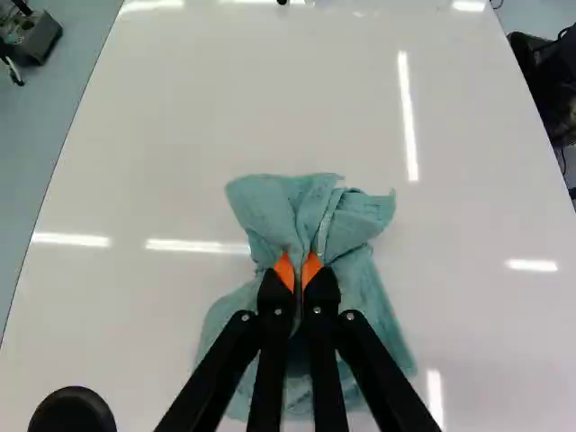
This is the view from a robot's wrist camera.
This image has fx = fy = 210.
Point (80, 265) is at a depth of 8.4 in.
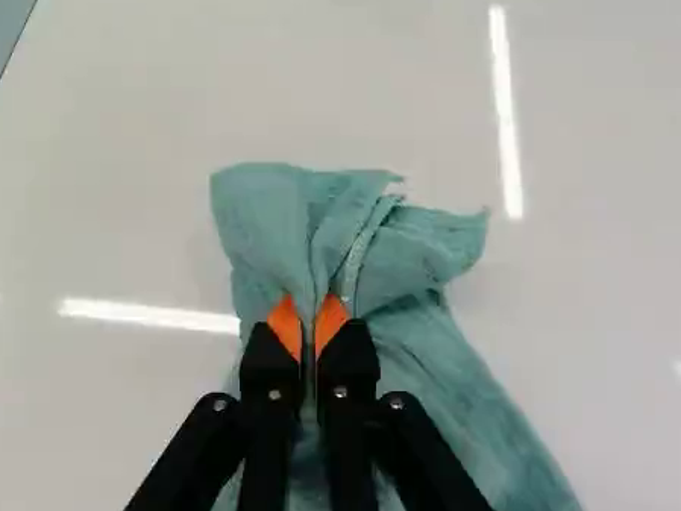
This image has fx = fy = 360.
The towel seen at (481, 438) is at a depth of 7.1 in.
